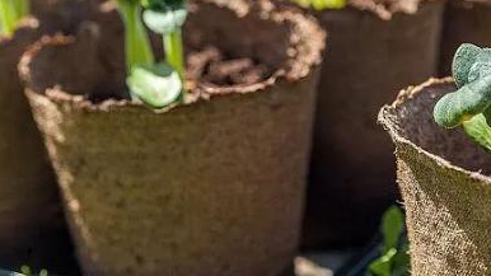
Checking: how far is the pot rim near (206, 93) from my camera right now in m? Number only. 0.449
